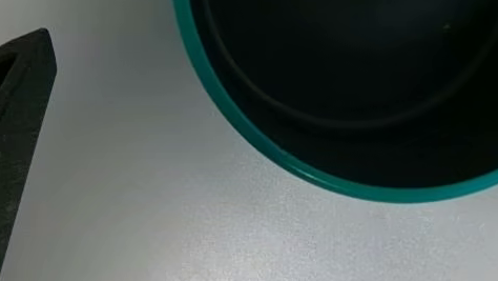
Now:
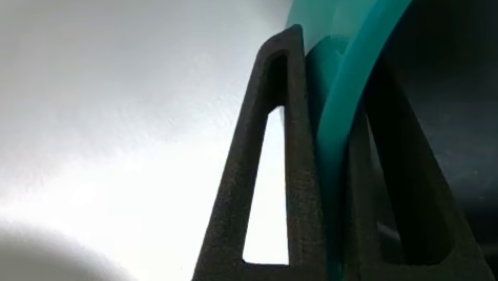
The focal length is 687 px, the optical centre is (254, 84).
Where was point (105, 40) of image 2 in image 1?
[169, 134]
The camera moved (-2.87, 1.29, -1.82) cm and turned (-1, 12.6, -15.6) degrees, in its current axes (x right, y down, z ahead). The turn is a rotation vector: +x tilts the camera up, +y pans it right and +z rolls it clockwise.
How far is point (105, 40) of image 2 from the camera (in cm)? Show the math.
In image 1: (169, 134)
Lens distortion: small
Corrected for the turn = (169, 134) rotated by (1, -12.6, 15.6) degrees = (1, 77)
Parallax in x = 1 - 105 = -104 px
Pixels from centre = 1 - 254 = -253 px
Depth = (focal length * move right - pixels from centre * move ahead) / parallax = (687 * (-2.87) - (-253) * (-1.82)) / (-104) = (-1971.69 - 460.46) / (-104) = -2432.15 / (-104) = 23.4 cm
